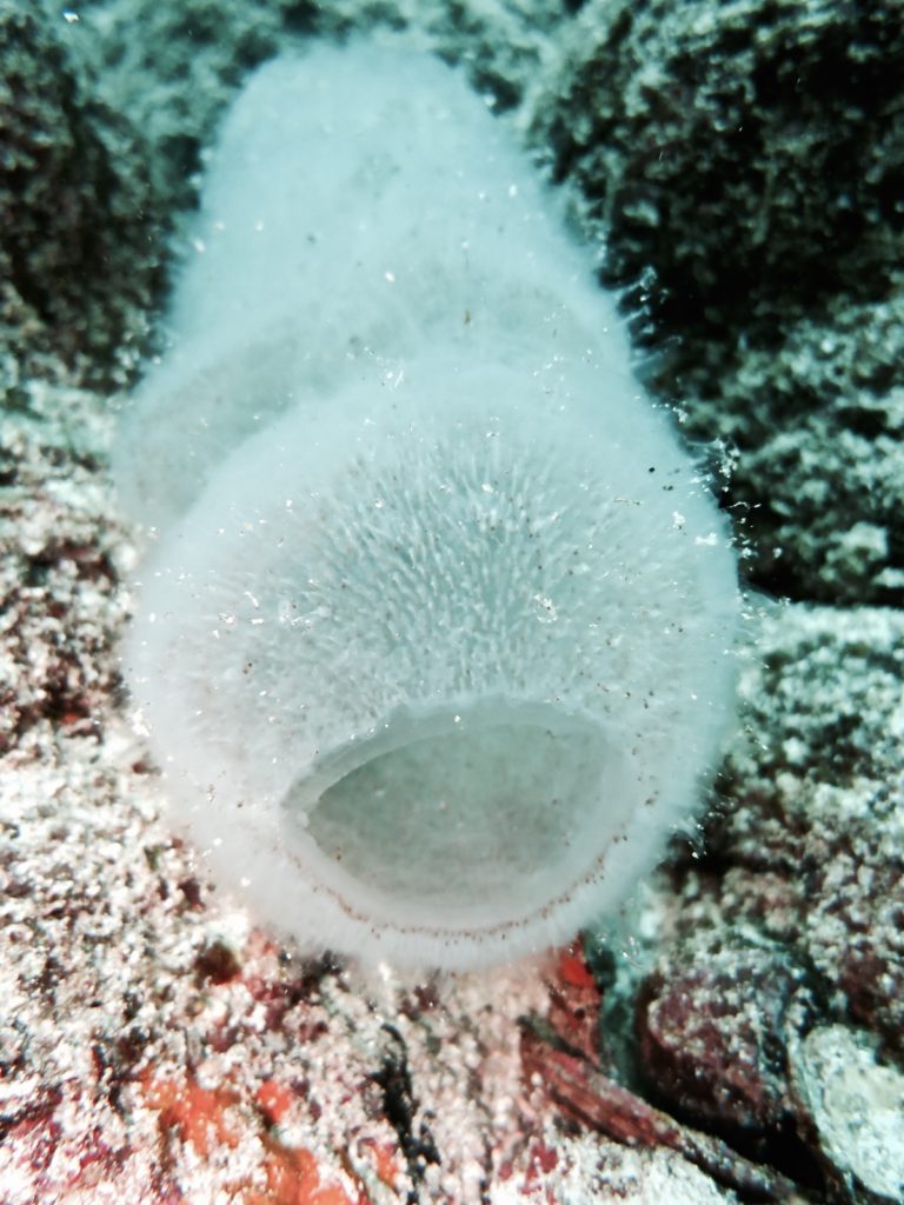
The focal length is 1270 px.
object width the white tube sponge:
4.6 cm
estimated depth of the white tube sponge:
9.7 cm
